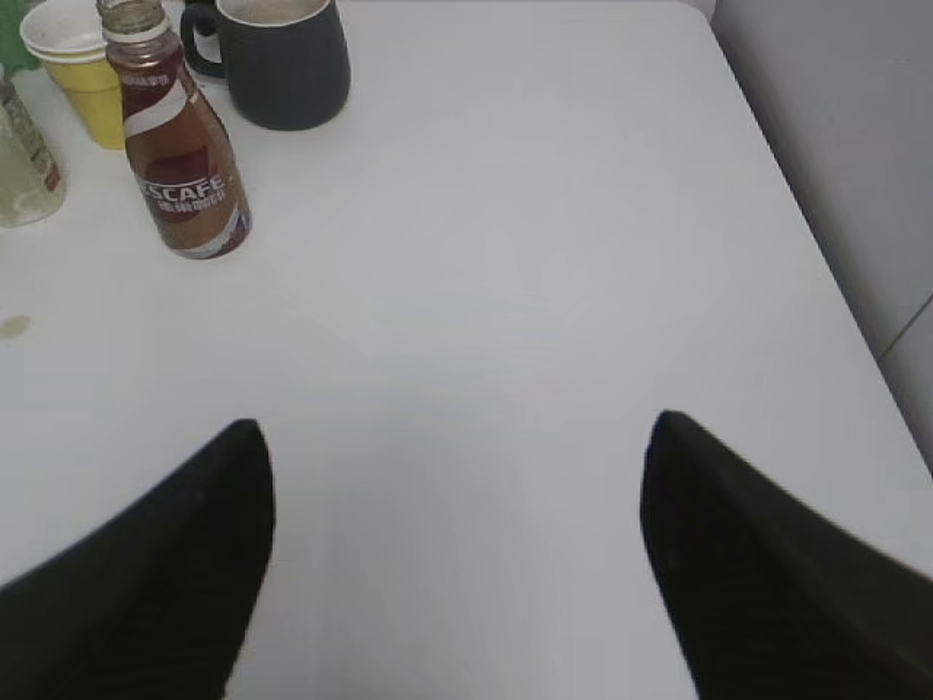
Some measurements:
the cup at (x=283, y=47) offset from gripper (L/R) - Left by 4.3 inches
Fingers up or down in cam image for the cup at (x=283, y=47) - Up
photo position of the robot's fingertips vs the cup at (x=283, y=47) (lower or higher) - Lower
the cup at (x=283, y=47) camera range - 18.5 inches
